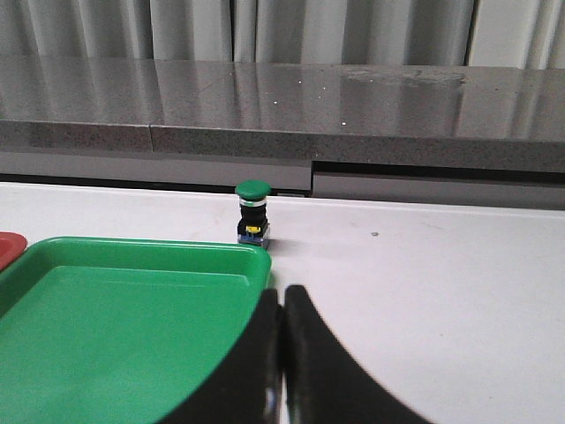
**Question:** I want to know how far the spot at <449, 353> is from the camera.
A: 18.0 cm B: 9.4 cm C: 66.5 cm D: 34.6 cm
**Answer:** D

**Question:** What's the distance to the spot at <349, 159> from the camera position?
A: 57.3 cm B: 113.1 cm
**Answer:** A

**Question:** From where this photo was taken, how far away is the spot at <381, 350>?
A: 35.0 cm B: 66.4 cm C: 239.0 cm D: 126.0 cm
**Answer:** A

**Question:** Has the spot at <41, 233> got more than 70 cm of space between it and the camera?
A: No B: Yes
**Answer:** A

**Question:** For this image, determine the depth of the spot at <506, 238>.
A: 50.8 cm B: 77.0 cm
**Answer:** A

**Question:** How far apart, point to point, are the spot at <381, 350> and the spot at <349, 159>?
A: 56.2 cm B: 40.0 cm C: 28.4 cm
**Answer:** C

**Question:** How far from the camera would you say the spot at <169, 144> is?
A: 122.9 cm B: 250.3 cm C: 60.3 cm
**Answer:** C

**Question:** How far away does the spot at <339, 145> sit from the point where this was shot?
A: 37.9 cm B: 56.6 cm
**Answer:** B

